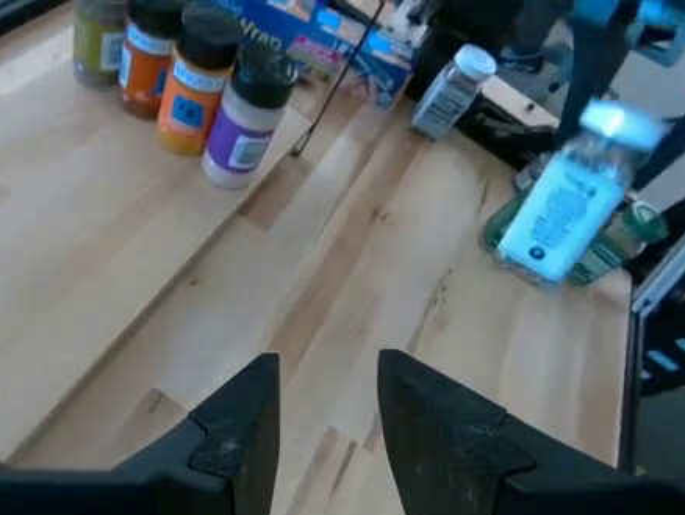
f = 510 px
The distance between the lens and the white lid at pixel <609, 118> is 26.1cm.
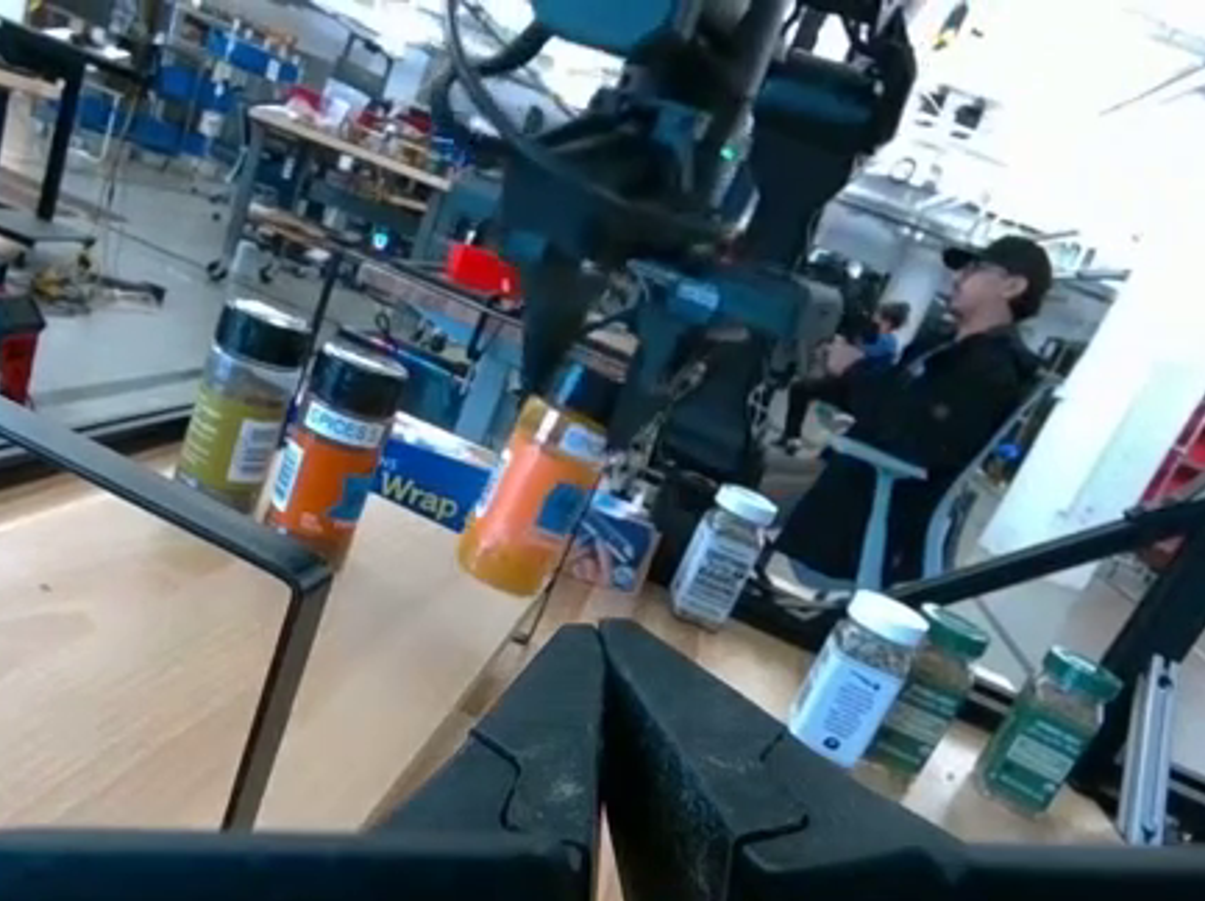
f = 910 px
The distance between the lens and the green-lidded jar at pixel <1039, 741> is 59.5cm.
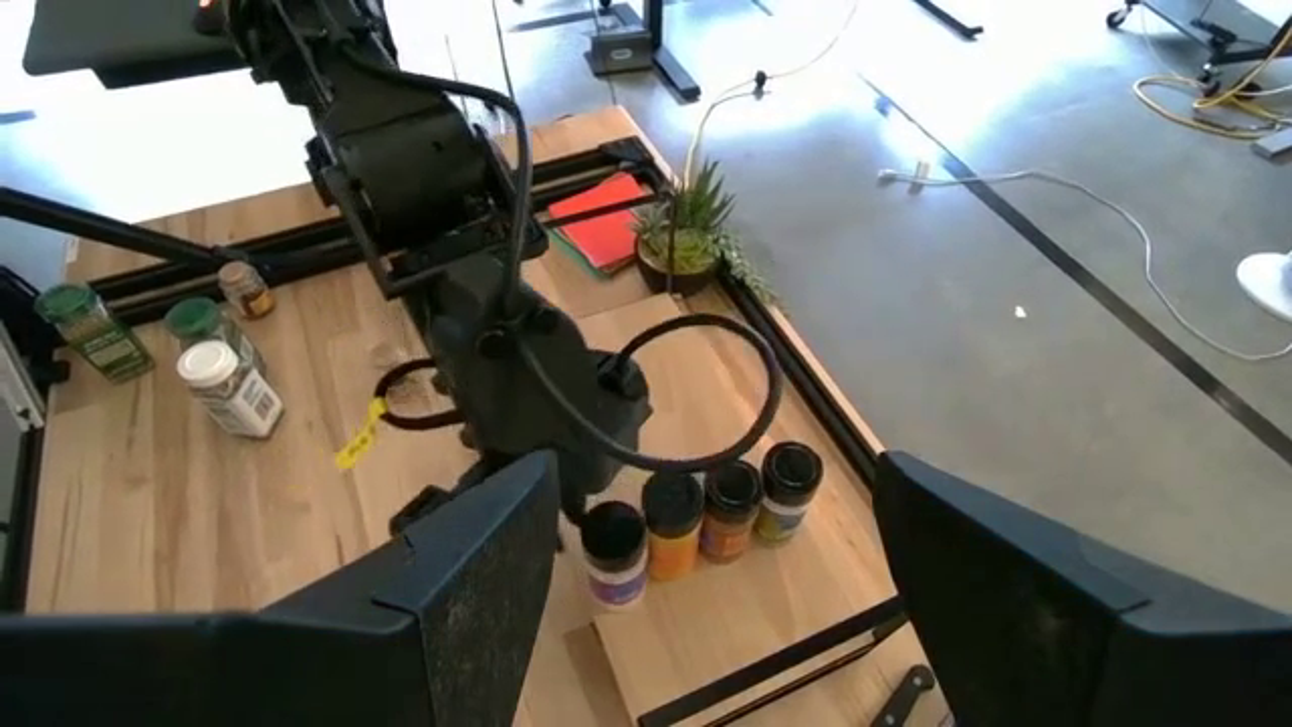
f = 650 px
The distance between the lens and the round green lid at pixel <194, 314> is 61.2cm.
